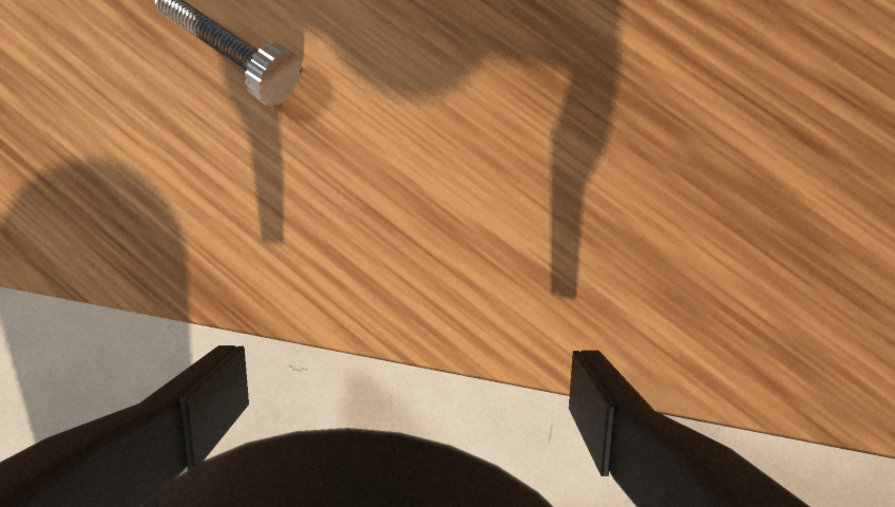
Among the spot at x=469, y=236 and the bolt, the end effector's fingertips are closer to the spot at x=469, y=236.
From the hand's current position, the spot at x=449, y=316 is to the right.
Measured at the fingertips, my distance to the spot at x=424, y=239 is 4.8 cm.
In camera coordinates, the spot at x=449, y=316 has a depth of 15.2 cm.
